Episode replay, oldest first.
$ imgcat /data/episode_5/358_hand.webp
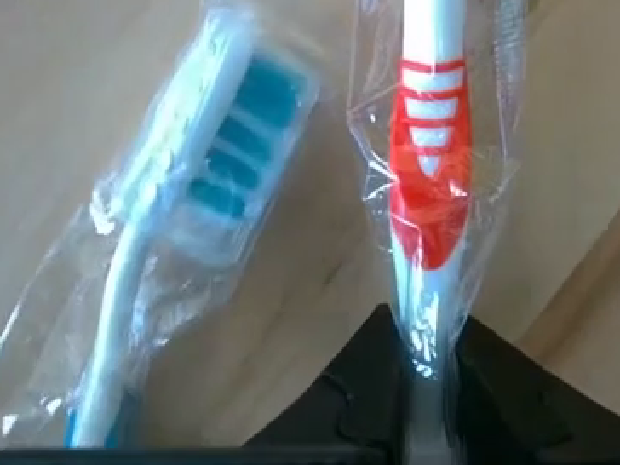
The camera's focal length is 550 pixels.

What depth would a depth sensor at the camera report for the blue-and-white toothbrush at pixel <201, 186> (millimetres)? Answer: 94 millimeters
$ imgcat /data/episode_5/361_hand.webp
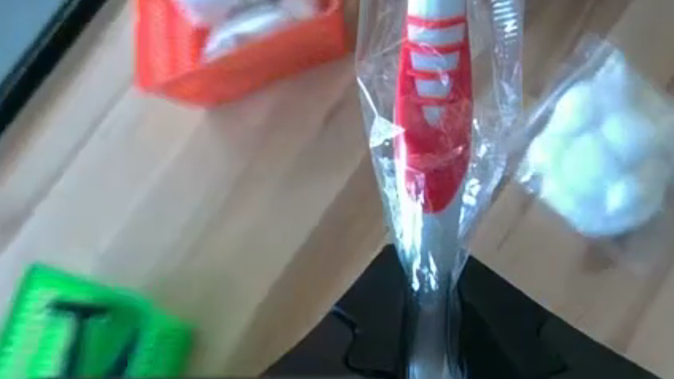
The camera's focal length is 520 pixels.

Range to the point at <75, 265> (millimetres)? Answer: 405 millimeters
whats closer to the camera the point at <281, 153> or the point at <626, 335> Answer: the point at <626, 335>
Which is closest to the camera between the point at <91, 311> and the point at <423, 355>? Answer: the point at <423, 355>
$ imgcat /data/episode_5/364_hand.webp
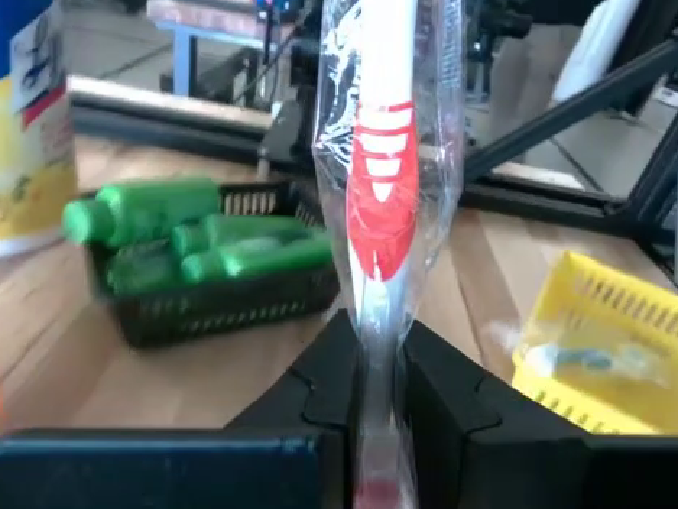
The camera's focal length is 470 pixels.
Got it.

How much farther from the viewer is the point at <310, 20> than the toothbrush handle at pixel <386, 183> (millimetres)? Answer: 346 millimeters
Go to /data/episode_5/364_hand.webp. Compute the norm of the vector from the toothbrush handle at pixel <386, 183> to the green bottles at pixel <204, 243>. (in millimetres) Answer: 219 millimeters
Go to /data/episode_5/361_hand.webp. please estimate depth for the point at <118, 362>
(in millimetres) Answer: 346 millimeters
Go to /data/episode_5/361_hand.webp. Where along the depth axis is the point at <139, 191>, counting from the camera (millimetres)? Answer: 404 millimeters
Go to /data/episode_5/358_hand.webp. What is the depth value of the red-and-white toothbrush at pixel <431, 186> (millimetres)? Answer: 81 millimeters
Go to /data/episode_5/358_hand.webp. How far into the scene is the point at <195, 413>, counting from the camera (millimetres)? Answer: 109 millimeters
